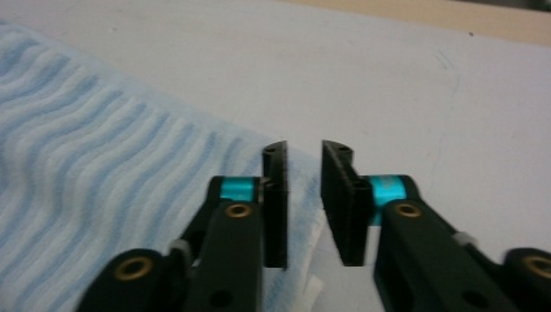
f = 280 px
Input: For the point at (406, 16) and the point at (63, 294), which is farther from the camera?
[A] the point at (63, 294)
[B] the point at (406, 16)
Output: [B]
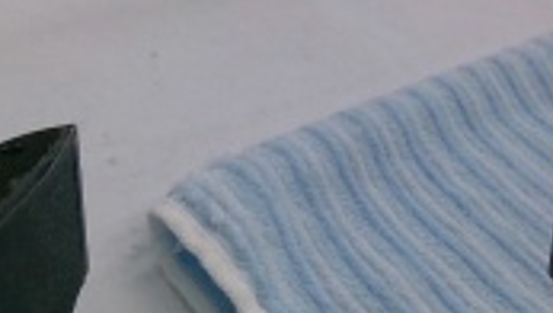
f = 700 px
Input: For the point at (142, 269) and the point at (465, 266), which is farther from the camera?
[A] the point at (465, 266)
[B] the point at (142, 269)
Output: [A]
